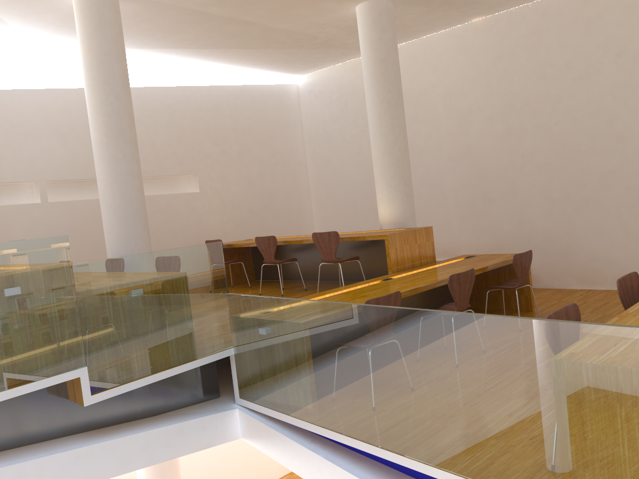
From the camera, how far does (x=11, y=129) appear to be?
21.0 feet

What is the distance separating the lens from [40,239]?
3.04m

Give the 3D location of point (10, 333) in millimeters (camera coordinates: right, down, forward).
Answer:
(-1621, 497, 2907)

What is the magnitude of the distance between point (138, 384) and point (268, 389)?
835mm

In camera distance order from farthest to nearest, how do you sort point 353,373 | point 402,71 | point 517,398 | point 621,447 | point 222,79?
point 222,79 → point 402,71 → point 353,373 → point 517,398 → point 621,447

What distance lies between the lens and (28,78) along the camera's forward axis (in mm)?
6663

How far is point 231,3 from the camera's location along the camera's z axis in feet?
19.5

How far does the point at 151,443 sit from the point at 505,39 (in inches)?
240

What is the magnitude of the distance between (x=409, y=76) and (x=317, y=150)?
2.17 metres

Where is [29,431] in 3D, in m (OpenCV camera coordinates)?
(-1.66, 1.10, 3.17)

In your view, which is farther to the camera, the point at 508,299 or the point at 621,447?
the point at 508,299

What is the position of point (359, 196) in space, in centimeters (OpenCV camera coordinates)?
(64, -70, 889)

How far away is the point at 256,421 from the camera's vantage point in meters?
3.80

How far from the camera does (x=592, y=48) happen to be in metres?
6.19

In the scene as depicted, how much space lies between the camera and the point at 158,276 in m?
3.58

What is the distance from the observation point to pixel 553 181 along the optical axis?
21.9 ft

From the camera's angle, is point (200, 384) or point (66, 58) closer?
point (200, 384)

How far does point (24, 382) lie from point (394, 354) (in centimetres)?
196

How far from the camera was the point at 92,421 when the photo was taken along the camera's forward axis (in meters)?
3.45

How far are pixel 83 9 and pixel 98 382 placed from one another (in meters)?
3.73

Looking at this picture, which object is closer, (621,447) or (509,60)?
(621,447)

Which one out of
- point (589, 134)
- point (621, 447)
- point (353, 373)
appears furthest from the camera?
point (589, 134)

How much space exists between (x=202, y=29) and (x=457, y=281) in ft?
14.7
